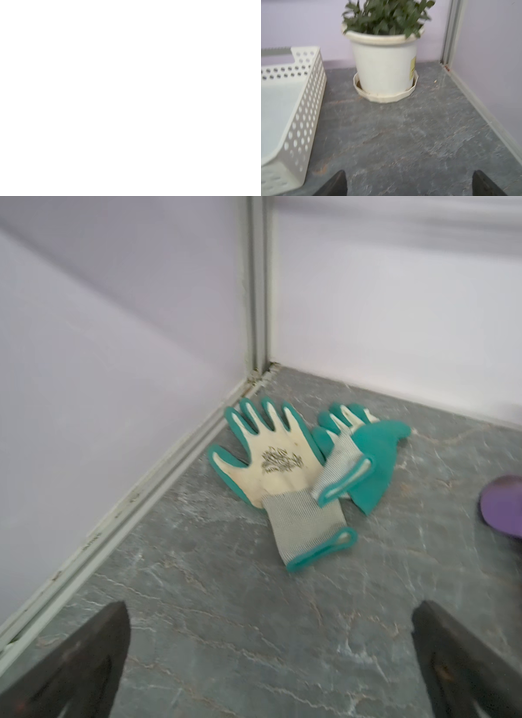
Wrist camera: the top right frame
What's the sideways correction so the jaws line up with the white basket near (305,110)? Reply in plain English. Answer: That's 0.159 m left.
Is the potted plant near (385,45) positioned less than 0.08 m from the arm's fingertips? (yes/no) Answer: No
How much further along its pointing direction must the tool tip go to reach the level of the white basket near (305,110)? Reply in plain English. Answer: 0.126 m or so.
